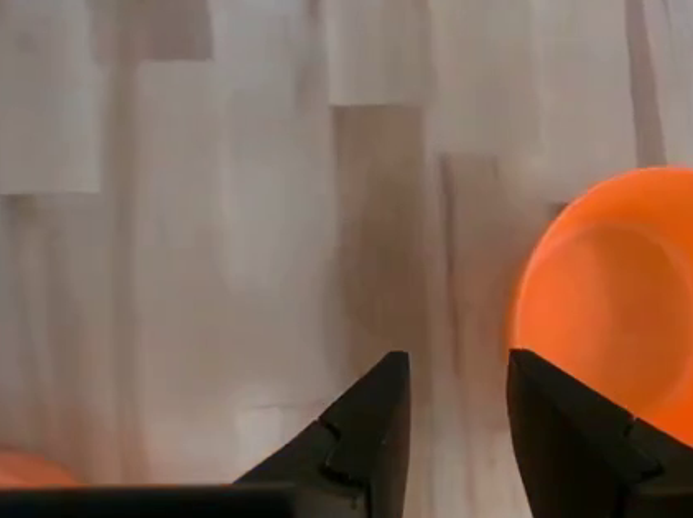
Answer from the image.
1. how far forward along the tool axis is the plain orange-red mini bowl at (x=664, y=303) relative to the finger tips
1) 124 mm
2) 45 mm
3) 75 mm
1
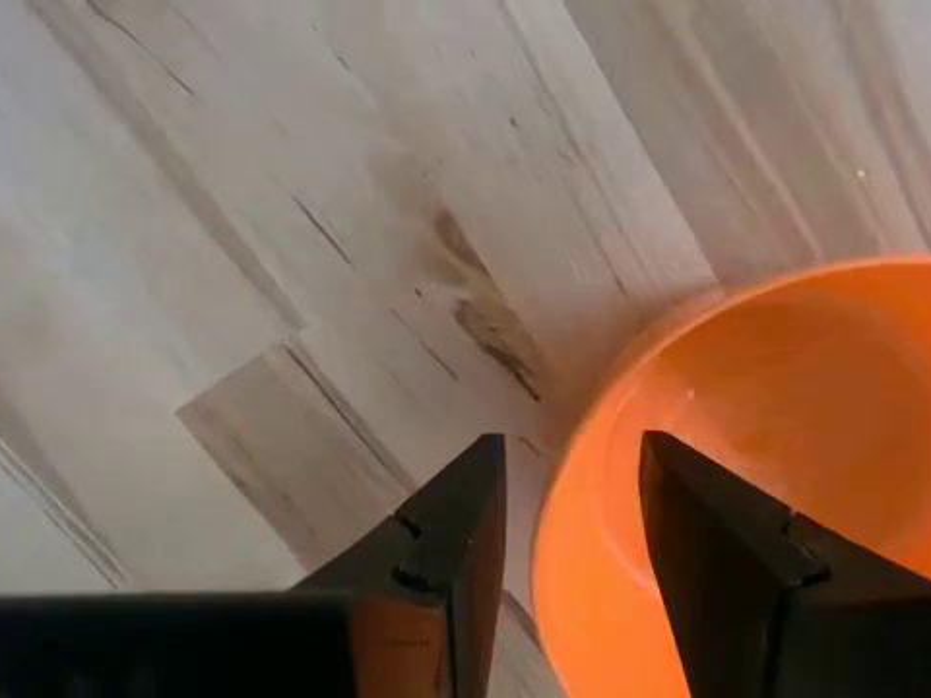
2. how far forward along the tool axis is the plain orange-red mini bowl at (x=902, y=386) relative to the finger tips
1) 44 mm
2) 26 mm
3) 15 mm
1
